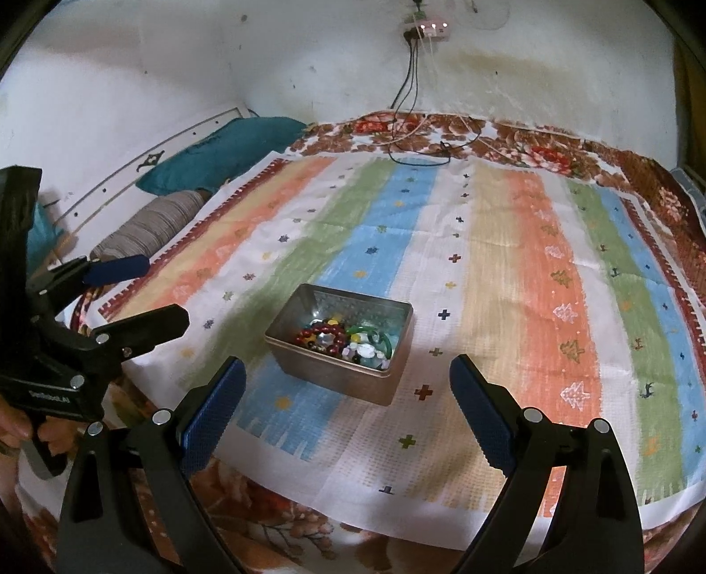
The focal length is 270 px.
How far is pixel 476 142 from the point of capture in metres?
0.756

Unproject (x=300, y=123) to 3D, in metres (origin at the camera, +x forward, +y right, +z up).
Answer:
(1.044, -0.232, 0.726)

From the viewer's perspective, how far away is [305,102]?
1039 millimetres

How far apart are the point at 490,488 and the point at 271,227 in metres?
0.588

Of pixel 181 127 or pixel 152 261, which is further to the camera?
pixel 181 127

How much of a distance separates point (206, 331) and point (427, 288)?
1.102 ft

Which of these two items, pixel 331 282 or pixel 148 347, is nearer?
pixel 148 347

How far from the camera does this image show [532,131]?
28.04 inches

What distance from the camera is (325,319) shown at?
363 mm

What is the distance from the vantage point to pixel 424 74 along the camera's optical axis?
0.781 metres

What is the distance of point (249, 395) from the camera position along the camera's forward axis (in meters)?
0.289

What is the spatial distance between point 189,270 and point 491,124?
1.033 metres

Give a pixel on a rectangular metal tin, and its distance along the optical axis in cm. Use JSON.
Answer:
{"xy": [334, 375], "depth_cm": 26.4}

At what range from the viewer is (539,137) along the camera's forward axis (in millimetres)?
690

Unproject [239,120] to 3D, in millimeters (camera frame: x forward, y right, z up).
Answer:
(1047, -538, 792)

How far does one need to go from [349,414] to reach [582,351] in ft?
1.011

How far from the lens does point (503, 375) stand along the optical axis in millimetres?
264

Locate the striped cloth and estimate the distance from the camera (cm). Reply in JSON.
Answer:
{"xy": [508, 263], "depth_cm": 38.7}
